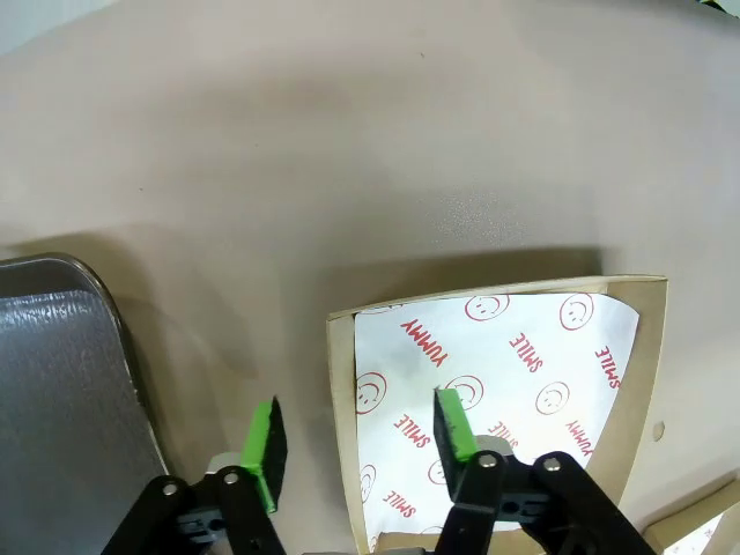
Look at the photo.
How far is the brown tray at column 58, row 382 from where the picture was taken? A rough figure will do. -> 16cm.
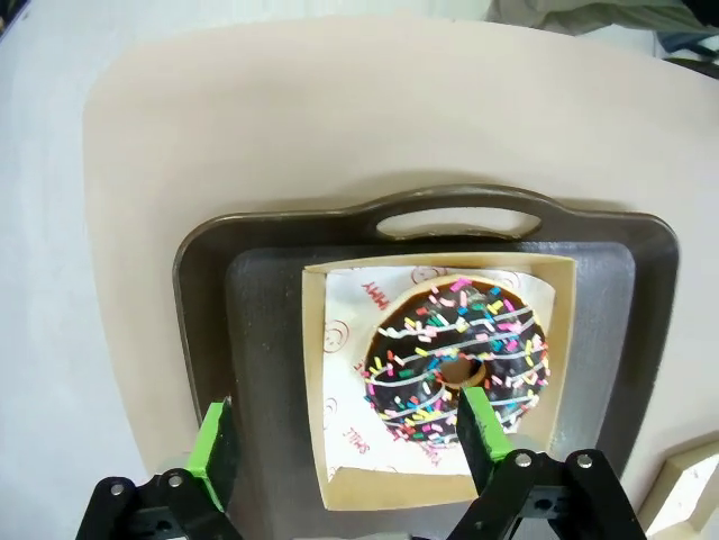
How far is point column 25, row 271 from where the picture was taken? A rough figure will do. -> 106cm.
